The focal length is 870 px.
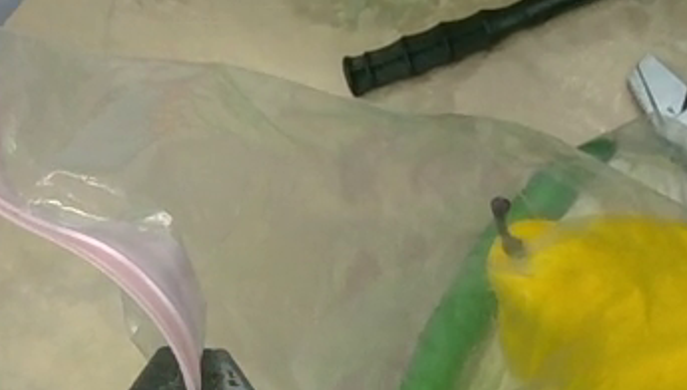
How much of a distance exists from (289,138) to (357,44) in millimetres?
62

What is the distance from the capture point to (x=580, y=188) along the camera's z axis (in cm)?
36.4

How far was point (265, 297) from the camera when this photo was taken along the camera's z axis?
429mm

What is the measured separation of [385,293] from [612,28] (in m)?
0.160

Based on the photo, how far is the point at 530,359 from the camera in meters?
0.311

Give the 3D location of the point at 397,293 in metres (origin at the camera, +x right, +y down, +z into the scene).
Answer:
(0.023, 0.044, 0.405)

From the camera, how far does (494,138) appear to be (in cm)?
41.3

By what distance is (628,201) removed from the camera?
347 mm

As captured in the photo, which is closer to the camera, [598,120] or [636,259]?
[636,259]

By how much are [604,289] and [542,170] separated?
10.0 centimetres

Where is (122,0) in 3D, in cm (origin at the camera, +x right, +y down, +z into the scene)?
(-14.2, -12.5, 53.7)

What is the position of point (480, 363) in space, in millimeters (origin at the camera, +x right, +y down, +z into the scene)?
(49, 62, 335)

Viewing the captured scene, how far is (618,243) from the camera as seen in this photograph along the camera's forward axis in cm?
31.0

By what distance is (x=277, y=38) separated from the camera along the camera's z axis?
483mm

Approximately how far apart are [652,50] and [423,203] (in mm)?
122

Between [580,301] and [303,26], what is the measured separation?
0.241 m

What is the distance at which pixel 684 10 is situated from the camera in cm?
40.7

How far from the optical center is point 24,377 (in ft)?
1.554

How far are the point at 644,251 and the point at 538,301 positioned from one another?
0.038 meters
